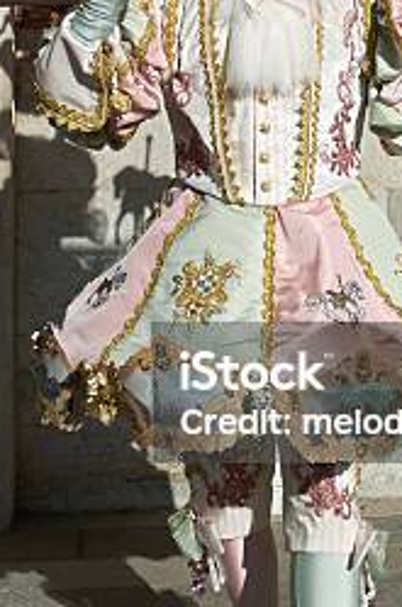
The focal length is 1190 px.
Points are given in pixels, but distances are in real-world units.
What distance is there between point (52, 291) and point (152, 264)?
6.73ft

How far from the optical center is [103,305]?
2662mm

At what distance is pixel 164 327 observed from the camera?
2.52 m

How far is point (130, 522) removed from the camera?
4605 mm

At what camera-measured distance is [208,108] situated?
265 centimetres

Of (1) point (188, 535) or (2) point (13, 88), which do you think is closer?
(1) point (188, 535)

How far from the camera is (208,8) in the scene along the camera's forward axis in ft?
8.71

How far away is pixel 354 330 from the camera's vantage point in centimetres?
246

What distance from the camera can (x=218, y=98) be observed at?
264cm

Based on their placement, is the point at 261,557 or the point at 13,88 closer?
the point at 261,557

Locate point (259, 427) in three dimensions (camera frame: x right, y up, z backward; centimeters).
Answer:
(12, -25, -245)

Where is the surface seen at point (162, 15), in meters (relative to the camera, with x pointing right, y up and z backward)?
(-0.09, 0.66, -2.69)

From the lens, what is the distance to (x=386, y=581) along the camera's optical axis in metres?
3.97

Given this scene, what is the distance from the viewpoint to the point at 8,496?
457 centimetres

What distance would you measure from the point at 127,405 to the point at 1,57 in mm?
2206

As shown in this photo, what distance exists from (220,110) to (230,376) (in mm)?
604

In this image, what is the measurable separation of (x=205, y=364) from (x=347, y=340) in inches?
11.5

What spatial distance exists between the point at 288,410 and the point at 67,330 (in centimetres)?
55

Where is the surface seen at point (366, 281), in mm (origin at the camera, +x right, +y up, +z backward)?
(352, 47, -2530)

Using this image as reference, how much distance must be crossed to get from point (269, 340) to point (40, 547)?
221 cm
